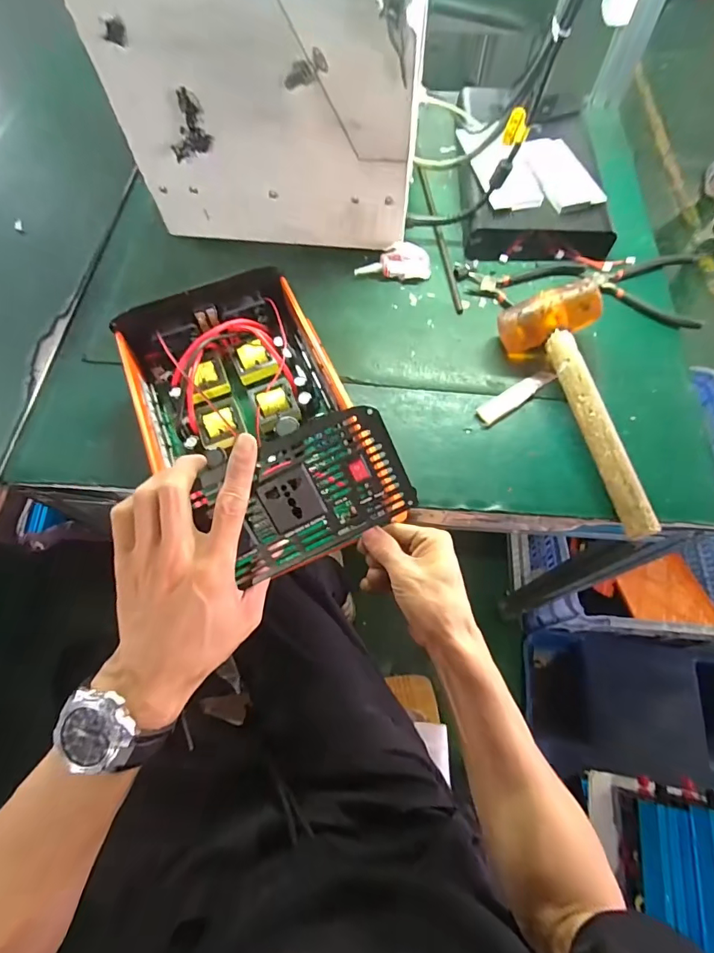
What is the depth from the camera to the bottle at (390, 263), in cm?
57.7
